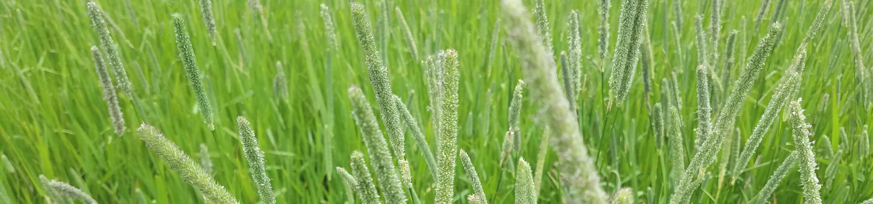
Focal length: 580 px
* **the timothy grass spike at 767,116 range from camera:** 0.344 m.
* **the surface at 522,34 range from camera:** 0.140 m.
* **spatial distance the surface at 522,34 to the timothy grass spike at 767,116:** 0.271 m.
